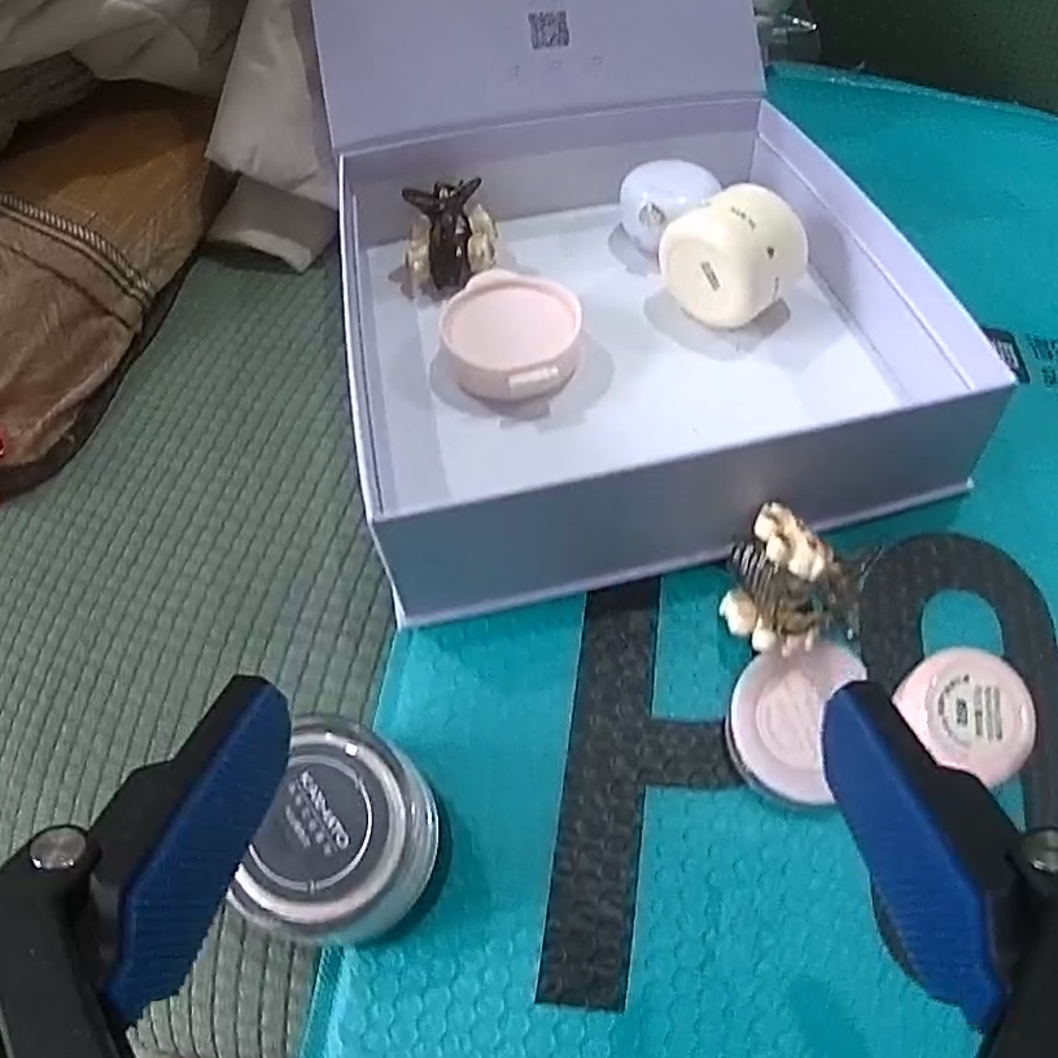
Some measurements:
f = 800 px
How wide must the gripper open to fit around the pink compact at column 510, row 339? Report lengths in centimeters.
5.5 centimeters wide.

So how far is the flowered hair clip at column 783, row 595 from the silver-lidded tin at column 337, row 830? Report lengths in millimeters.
It comes to 140 millimeters.

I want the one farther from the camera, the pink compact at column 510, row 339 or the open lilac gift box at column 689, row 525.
My answer is the pink compact.

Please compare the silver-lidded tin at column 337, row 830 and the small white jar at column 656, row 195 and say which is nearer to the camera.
That's the silver-lidded tin.

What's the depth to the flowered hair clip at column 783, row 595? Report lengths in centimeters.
Somewhere near 22.1 centimeters.

